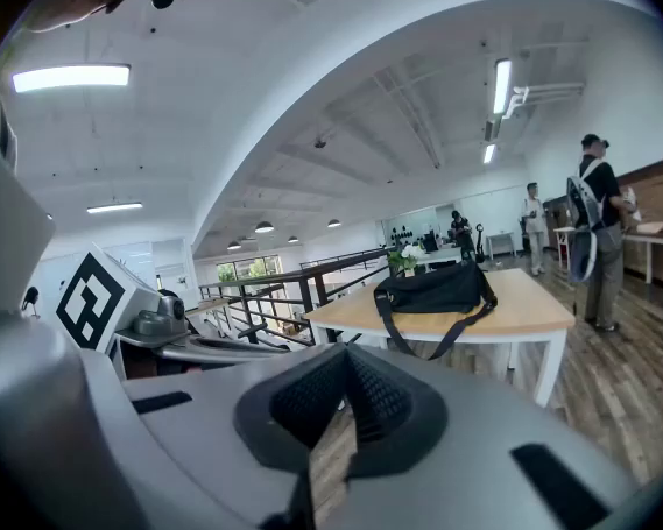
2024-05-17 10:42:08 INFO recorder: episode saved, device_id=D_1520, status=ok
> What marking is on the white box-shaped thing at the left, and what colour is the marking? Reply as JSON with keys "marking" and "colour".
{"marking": "blocky square pattern inside a diamond-shaped border", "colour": "black"}
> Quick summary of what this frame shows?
A wide-angle view past grey gripper parts of a bright open room, with a black bag on a wooden-topped table, a dark railing and a few people in the background.
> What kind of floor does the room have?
Wood-look planks
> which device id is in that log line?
D_1520
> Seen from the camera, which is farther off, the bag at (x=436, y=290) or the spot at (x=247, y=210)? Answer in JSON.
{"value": "spot at (x=247, y=210)"}
